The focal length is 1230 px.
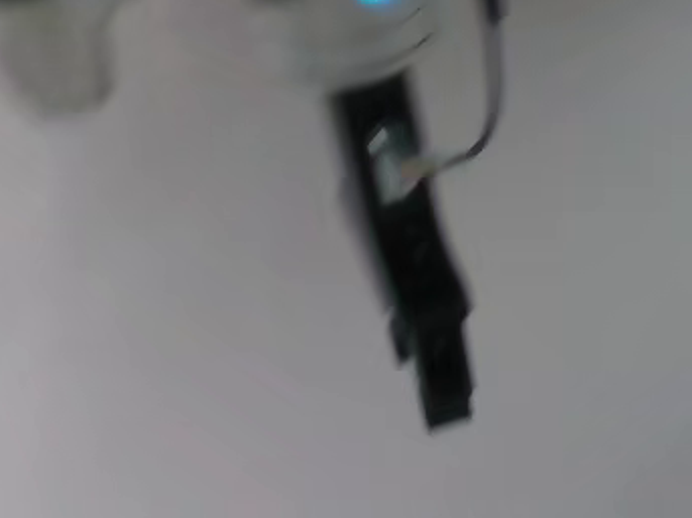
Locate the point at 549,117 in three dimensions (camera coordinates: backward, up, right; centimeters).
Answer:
(-70.2, 8.2, 11.8)

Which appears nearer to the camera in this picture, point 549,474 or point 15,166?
point 549,474

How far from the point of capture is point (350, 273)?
722mm

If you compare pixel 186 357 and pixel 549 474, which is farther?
pixel 186 357

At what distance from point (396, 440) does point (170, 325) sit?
0.602 feet

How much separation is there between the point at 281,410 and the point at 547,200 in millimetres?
191

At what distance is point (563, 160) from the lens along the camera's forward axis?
26.92 inches

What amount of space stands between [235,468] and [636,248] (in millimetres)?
253

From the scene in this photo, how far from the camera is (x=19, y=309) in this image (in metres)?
0.832

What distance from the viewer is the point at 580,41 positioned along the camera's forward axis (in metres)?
0.717

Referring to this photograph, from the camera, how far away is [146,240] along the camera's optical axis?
0.809 metres

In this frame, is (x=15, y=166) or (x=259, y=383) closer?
(x=259, y=383)

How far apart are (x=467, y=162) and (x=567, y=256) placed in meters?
0.093

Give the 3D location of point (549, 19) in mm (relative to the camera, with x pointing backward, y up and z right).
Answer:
(-736, 146, 123)

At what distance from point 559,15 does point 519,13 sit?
0.027 metres

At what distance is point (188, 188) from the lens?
81.4 centimetres

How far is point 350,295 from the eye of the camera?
715mm

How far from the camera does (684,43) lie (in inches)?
26.86

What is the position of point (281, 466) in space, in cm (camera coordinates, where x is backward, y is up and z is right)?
(-68.3, -11.4, -3.5)

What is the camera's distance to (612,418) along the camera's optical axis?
0.602 m

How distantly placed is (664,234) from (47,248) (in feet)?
1.395
